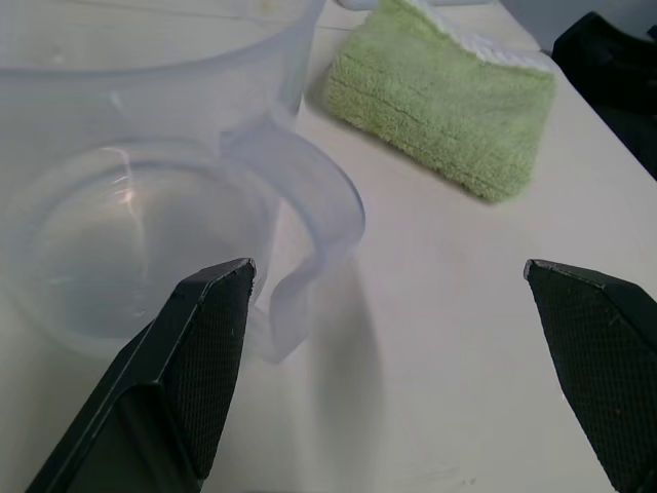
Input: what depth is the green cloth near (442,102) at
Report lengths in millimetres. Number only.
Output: 228
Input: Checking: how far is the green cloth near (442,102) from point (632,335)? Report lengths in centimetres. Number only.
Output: 19.0
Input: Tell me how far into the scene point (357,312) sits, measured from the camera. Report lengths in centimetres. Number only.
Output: 16.6
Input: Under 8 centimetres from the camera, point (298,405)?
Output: Nope
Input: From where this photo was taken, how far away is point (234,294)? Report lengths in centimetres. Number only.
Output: 8.7
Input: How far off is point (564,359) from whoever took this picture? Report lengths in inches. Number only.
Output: 3.3
